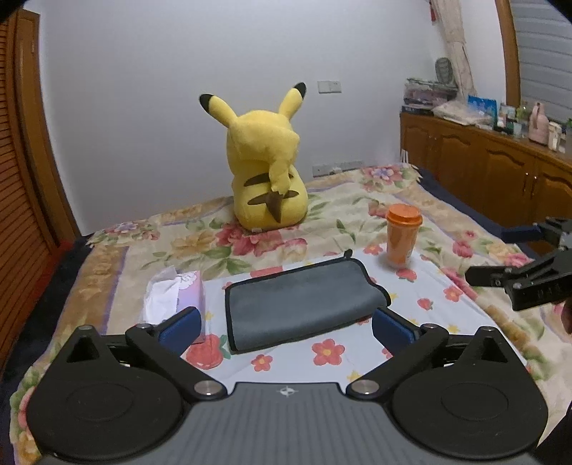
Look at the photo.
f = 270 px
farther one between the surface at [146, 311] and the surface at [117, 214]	surface at [117, 214]
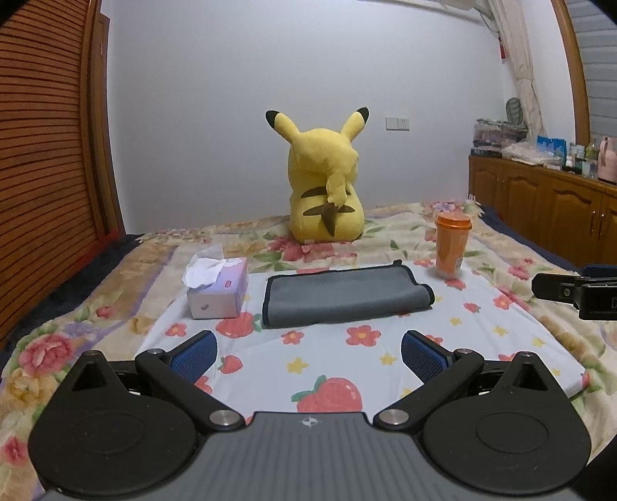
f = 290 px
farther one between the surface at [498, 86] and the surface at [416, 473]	surface at [498, 86]
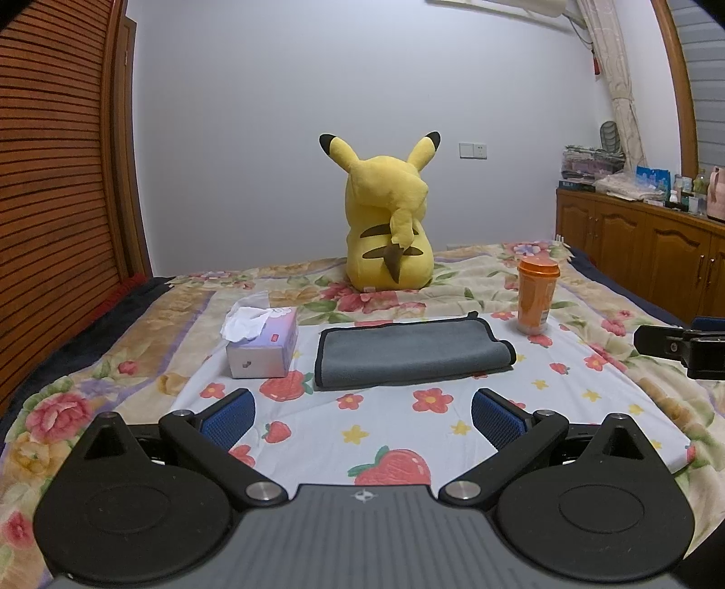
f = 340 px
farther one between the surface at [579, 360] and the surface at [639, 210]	surface at [639, 210]
